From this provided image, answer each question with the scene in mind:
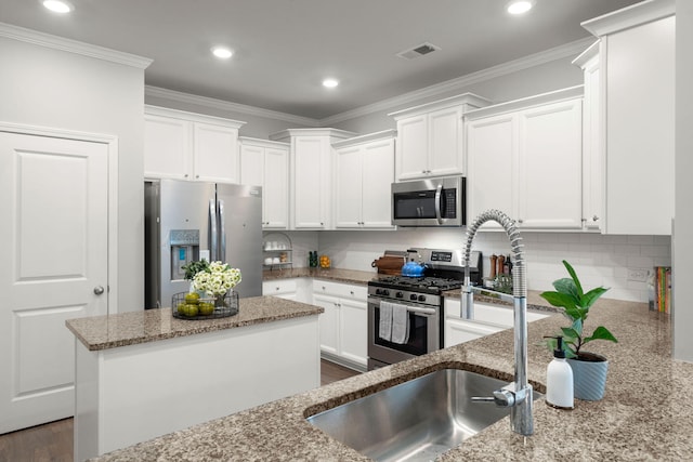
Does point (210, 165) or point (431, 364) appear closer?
point (431, 364)

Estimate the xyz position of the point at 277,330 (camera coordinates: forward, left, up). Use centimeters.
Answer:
(240, 38, -54)

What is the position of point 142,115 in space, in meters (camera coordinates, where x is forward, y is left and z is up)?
(3.60, 1.67, 0.95)

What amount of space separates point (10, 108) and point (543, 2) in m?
3.60

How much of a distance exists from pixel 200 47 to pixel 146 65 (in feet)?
1.91

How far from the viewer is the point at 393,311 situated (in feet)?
12.2

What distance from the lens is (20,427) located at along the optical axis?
306cm

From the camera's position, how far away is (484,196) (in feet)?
11.5

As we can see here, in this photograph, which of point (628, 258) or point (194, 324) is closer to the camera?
point (194, 324)

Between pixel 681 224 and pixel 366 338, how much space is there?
9.61 ft

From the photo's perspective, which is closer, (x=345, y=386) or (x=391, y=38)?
(x=345, y=386)

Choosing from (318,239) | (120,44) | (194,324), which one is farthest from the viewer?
(318,239)

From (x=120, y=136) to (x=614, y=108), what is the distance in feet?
11.2

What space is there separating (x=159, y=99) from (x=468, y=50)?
9.78 feet

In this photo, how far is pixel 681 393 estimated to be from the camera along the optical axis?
124cm

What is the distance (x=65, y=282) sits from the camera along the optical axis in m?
3.25

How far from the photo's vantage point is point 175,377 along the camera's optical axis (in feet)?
6.72

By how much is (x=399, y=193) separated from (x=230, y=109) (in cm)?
220

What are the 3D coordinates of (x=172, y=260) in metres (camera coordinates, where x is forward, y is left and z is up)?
(3.52, 1.40, -0.23)

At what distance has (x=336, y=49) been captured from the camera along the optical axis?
11.2 feet

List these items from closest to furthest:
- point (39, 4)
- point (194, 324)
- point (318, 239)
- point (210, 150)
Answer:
1. point (194, 324)
2. point (39, 4)
3. point (210, 150)
4. point (318, 239)

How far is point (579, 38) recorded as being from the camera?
3223 millimetres

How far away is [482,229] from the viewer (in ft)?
11.9
